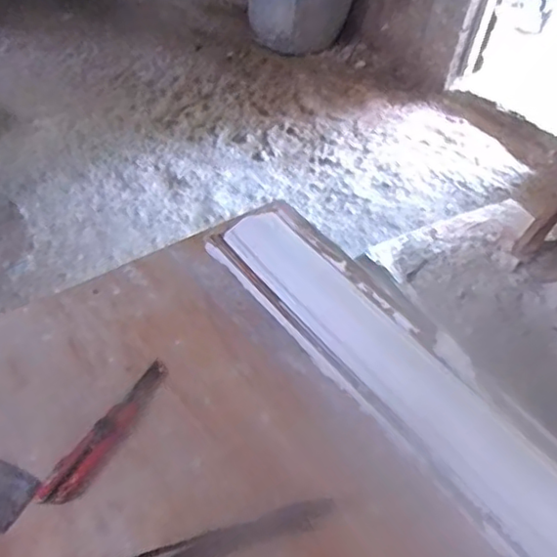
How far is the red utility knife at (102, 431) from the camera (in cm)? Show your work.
Edge pixels: (161, 361), (49, 503)
Real span across the view ~ 19.1 cm
Span in the image = sqrt((161 - 49)**2 + (503 - 361)**2) = 181 px
Focal length ~ 620 px
Depth = focal length * real span / span in the image = 620 * 19.1 / 181 = 65.4 cm
